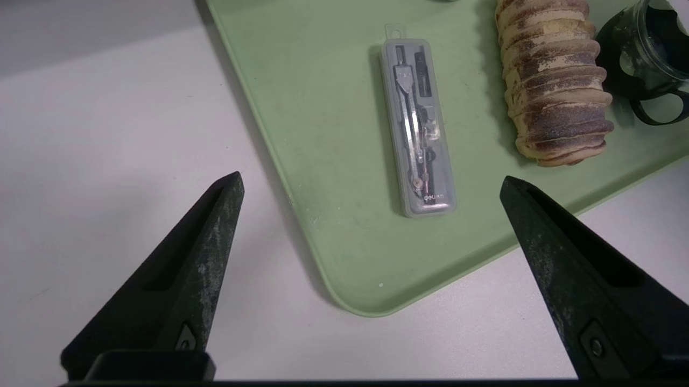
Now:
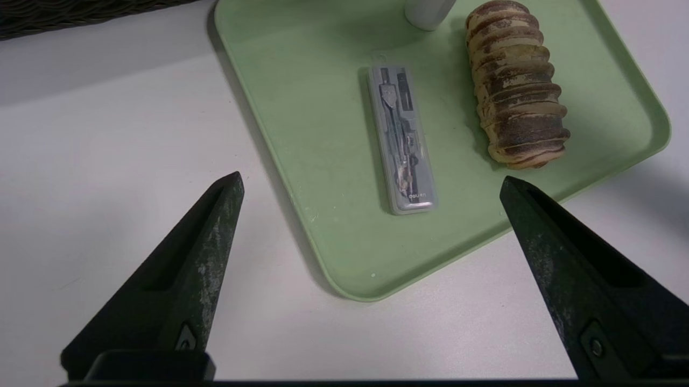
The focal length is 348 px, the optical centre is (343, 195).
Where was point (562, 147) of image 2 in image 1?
[603, 142]
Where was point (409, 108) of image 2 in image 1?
[427, 94]
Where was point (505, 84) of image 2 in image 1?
[541, 66]
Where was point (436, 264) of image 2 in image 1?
[451, 273]
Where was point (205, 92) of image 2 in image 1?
[192, 73]
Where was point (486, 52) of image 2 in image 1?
[520, 28]
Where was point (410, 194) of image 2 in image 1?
[425, 195]
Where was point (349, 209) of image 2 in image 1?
[355, 211]
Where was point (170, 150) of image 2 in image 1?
[153, 142]
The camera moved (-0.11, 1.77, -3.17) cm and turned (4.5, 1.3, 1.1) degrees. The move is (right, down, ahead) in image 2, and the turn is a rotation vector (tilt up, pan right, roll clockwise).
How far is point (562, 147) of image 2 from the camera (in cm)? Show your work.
Match in image 1: (603, 142)
Lens distortion: small
Without the rotation = (603, 142) rotated by (-4.5, -1.3, -1.1) degrees = (588, 166)
Parallax in x = 588 - 562 = 26 px
Pixels from centre = 588 - 343 = 245 px
Depth = (focal length · move right - pixels from centre · move ahead) / parallax = (348 · (-0.11) - 245 · (-3.17)) / 26 = (-38.28 - (-776.65)) / 26 = 738.37 / 26 = 28.4 cm
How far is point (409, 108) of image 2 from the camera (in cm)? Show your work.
Match in image 1: (427, 94)
Lens distortion: small
Without the rotation = (427, 94) rotated by (-4.5, -1.3, -1.1) degrees = (415, 122)
Parallax in y = 122 - 108 = 14 px
Pixels from centre = 122 - 195 = -73 px
Depth = (focal length · move down - pixels from centre · move ahead) / parallax = (348 · 1.77 - (-73) · (-3.17)) / 14 = (615.96 - 231.41) / 14 = 384.55 / 14 = 27.5 cm
